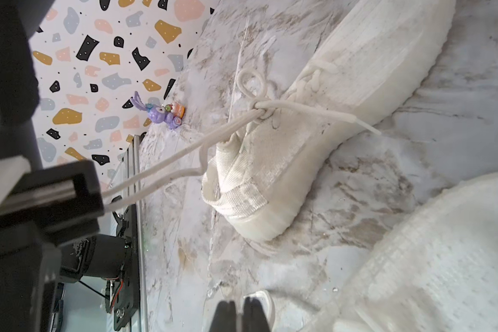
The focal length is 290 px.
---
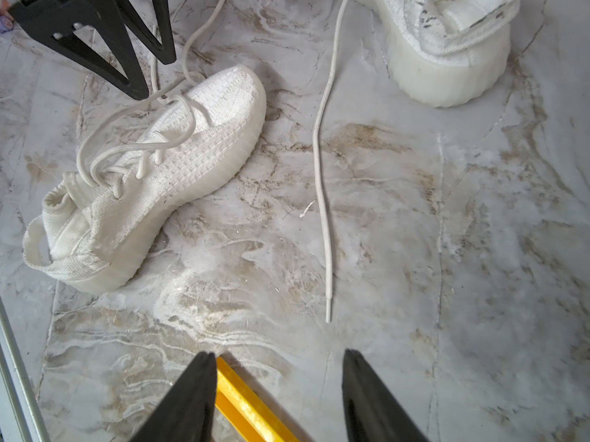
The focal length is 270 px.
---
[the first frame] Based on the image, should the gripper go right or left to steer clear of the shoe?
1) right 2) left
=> 2
